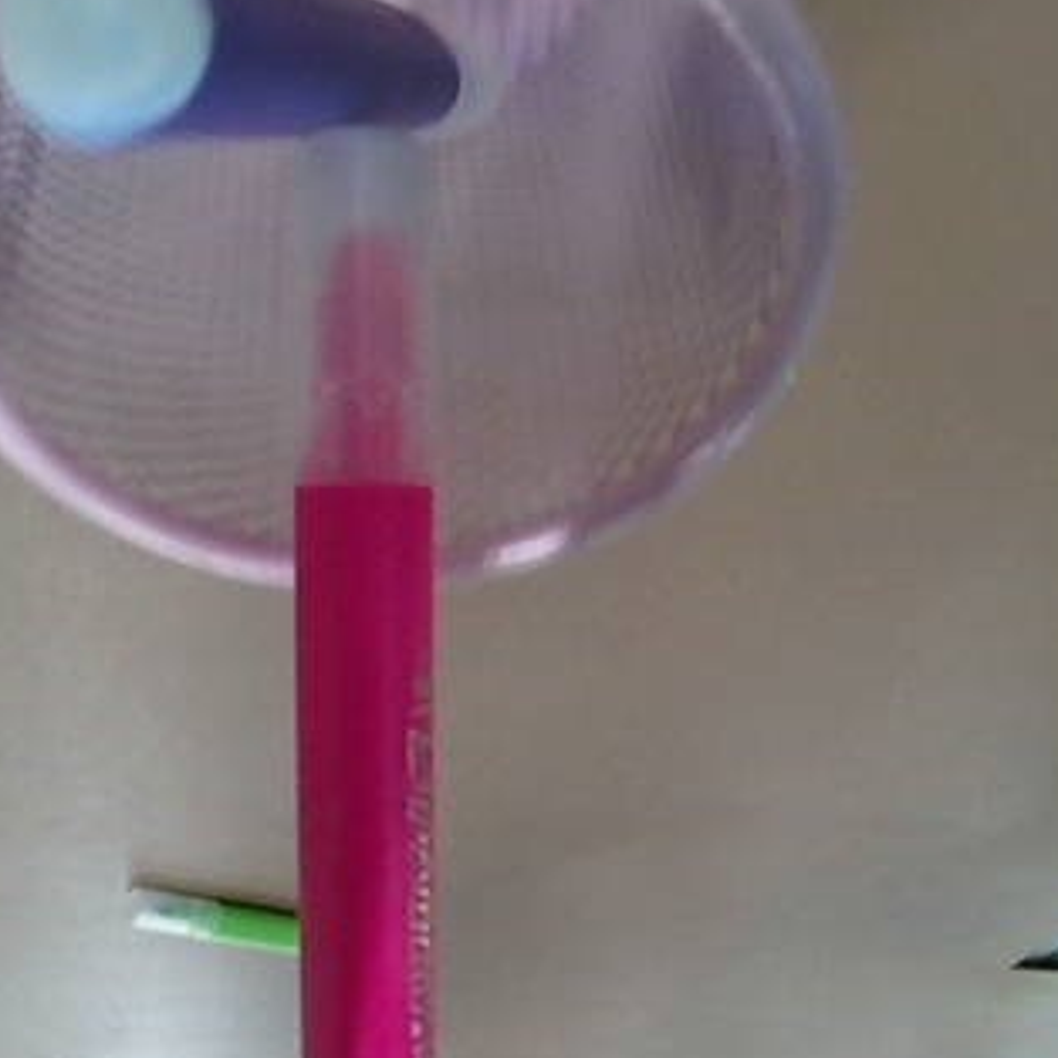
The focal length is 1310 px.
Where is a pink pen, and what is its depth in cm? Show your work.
Position in the image: (363, 498)
Edges: (299, 740), (430, 740)
Size in pixels = 430 − 299 = 131 px
True size ≈ 1.4 cm
Distance from the camera = focal length × true size / size in pixels = 1310 × 1.4 / 131 = 14.0 cm
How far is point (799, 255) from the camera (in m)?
0.147
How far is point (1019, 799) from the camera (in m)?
0.502
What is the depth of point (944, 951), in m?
0.678
